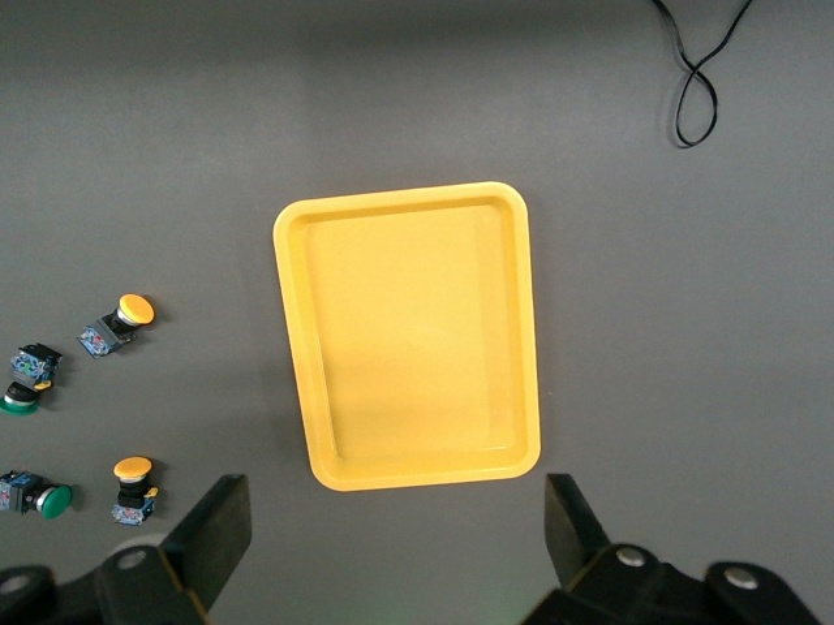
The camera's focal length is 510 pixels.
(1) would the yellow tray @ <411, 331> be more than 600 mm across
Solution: no
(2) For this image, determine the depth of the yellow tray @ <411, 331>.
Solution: 571 mm
